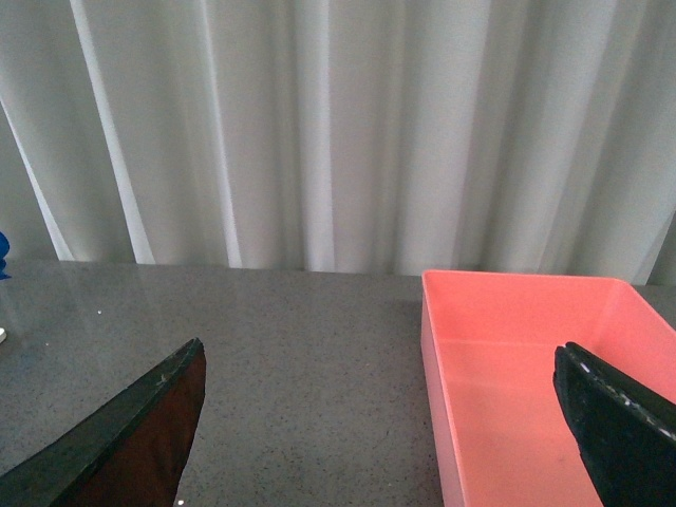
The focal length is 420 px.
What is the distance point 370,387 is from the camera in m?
0.49

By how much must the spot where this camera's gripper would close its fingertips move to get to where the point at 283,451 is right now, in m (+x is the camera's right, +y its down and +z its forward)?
(-0.061, 0.168, 0.312)

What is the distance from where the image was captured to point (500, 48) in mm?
545

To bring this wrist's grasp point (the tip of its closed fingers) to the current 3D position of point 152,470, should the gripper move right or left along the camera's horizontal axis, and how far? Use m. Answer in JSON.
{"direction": "left", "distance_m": 0.043}

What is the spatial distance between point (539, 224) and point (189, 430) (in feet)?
2.12

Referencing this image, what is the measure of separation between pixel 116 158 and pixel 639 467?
69.8 centimetres

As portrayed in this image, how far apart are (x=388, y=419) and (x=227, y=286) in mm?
347

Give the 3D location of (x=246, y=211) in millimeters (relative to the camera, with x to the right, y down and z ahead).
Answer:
(-146, -75, 674)

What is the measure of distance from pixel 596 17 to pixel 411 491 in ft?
1.83

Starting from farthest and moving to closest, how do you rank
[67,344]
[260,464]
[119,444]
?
[67,344], [260,464], [119,444]

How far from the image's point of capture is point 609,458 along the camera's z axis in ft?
0.27

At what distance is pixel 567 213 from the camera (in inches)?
25.19

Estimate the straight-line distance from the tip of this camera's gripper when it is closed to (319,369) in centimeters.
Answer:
42.8

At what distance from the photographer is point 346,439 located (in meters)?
0.42

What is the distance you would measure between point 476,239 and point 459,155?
0.17 m

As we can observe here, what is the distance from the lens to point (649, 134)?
1.855 ft

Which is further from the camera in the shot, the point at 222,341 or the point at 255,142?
the point at 255,142

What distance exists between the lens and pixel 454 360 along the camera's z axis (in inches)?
20.49

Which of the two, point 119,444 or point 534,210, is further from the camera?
point 534,210

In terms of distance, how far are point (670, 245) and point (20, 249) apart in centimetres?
110.2

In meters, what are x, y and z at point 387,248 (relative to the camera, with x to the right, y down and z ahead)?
(0.085, -0.017, 0.725)

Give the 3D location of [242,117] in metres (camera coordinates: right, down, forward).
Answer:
(-0.136, -0.201, 0.598)

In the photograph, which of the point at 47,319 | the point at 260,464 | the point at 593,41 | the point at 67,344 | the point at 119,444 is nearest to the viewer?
the point at 119,444

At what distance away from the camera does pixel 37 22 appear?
576 millimetres

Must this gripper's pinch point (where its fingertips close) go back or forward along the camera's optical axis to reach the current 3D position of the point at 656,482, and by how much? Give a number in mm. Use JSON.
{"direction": "back", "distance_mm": 30}

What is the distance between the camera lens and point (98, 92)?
0.57 meters

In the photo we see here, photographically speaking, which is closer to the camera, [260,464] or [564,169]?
[260,464]
